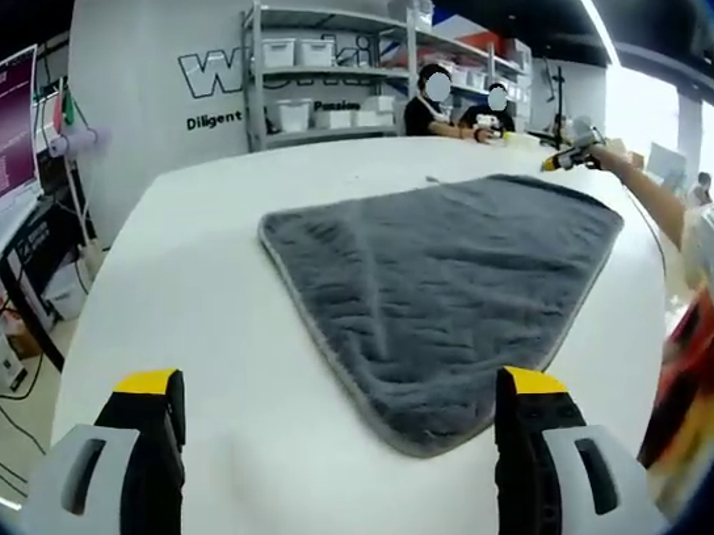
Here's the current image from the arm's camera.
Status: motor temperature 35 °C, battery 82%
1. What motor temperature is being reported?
35 °C
2. The spot near [334, 70] vs the whole grey towel near [437, 291]: is the first one nearer the camera? (Y/N)
N
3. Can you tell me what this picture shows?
A gripper's two jaws reach over a white table with a grey cloth spread on it, while people and storage shelves are visible in the background of a workspace.
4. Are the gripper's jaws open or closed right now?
Open
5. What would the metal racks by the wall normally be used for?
They are normally used for storing boxes and other supplies.
